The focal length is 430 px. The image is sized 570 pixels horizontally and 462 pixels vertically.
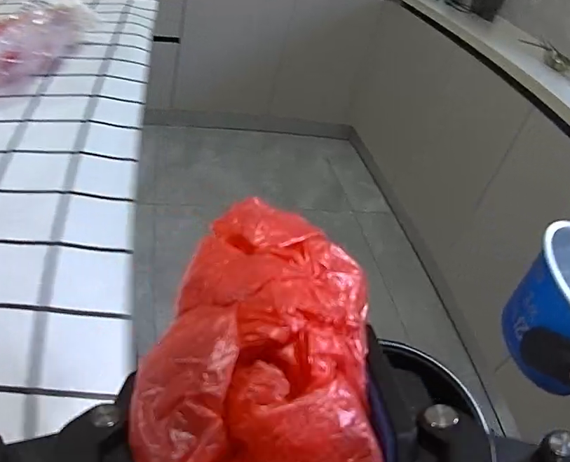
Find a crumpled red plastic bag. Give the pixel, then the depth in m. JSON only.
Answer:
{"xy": [261, 421], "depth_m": 0.076}

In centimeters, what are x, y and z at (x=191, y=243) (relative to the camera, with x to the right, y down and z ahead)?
(-30.9, 4.3, 139.1)

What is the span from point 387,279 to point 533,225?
0.582 m

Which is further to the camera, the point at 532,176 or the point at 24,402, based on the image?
the point at 532,176

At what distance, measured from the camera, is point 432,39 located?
141.3cm

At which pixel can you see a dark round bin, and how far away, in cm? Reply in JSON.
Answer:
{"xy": [450, 393], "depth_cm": 41.7}

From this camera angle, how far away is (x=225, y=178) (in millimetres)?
1680

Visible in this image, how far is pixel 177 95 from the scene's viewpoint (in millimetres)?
1761

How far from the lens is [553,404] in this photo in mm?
932

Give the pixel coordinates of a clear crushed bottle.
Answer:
(22, 46)

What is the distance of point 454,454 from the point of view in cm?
6.6

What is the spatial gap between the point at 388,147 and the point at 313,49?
20.98 inches

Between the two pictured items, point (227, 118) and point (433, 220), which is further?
point (227, 118)

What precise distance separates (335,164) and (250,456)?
6.302 ft

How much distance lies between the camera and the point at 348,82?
1890 mm

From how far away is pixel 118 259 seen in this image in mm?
191

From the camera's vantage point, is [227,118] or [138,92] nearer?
[138,92]

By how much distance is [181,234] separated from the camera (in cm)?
140.9

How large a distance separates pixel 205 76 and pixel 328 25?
22.45 inches

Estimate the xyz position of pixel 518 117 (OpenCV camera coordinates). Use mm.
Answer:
(672, -321, 1071)
